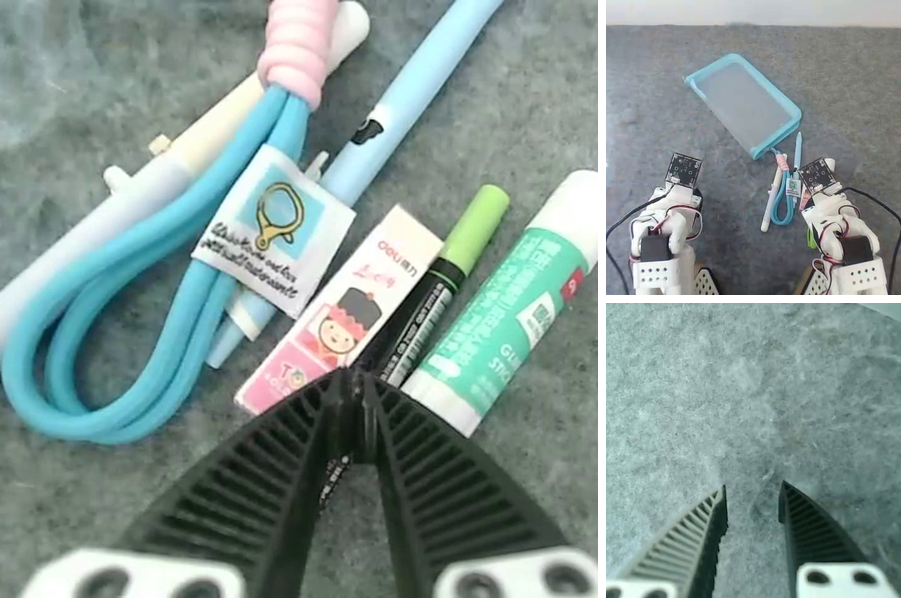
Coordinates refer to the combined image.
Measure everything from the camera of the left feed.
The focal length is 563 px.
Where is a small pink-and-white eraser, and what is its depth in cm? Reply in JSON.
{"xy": [343, 324], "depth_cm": 12.7}
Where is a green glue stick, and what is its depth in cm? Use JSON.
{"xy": [516, 305], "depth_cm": 13.2}
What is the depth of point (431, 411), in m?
0.108
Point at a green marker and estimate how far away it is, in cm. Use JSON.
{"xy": [443, 282], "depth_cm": 14.0}
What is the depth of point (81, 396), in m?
0.131
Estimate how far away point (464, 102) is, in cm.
15.8
